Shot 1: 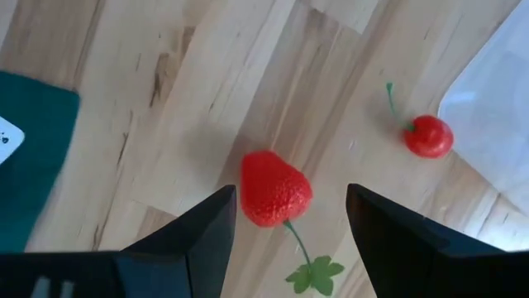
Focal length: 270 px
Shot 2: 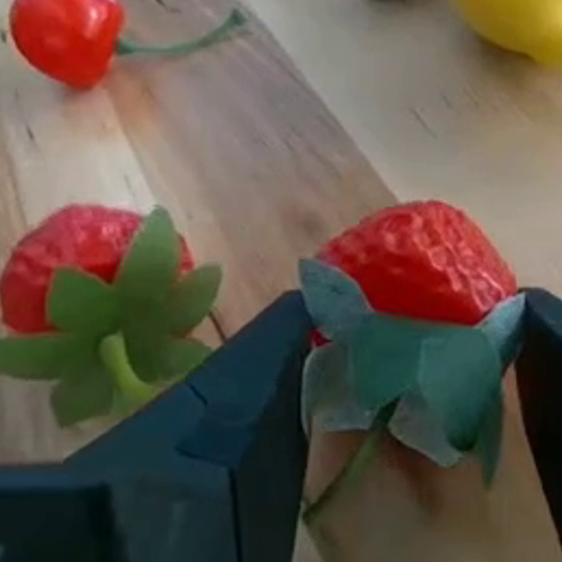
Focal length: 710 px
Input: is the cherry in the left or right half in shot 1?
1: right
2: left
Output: 1
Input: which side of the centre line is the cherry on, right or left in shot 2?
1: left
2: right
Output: 1
